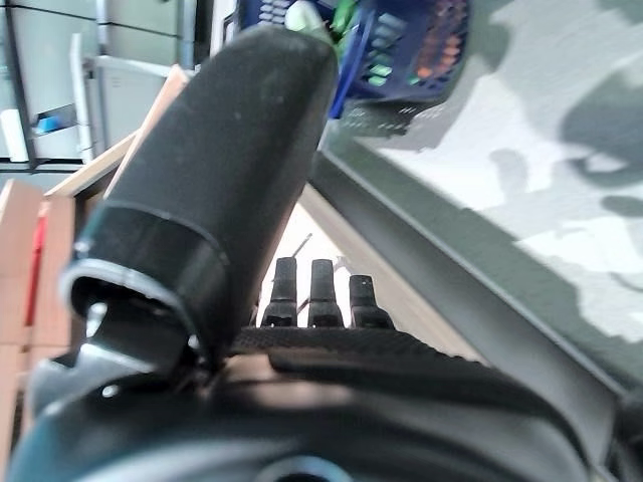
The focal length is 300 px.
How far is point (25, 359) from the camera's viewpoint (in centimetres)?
33.6

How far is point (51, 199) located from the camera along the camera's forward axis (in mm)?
551

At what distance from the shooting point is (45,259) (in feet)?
1.47

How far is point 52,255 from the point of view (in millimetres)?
460

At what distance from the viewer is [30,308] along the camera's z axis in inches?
15.01
